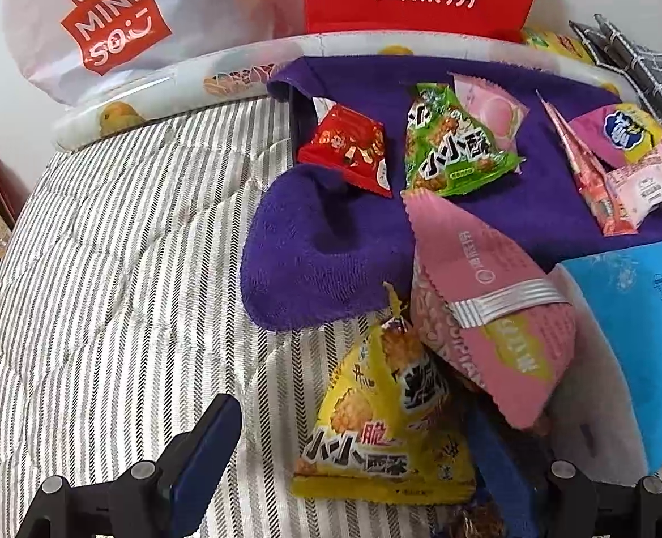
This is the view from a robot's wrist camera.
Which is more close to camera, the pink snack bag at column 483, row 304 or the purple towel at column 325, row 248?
pink snack bag
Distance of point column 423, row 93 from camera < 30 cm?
Yep
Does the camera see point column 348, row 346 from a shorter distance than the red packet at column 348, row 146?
Yep
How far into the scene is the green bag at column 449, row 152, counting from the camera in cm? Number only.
16.8
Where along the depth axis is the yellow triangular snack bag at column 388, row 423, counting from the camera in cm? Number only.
9.8
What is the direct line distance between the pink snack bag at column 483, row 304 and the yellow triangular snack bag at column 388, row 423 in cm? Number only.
4.6
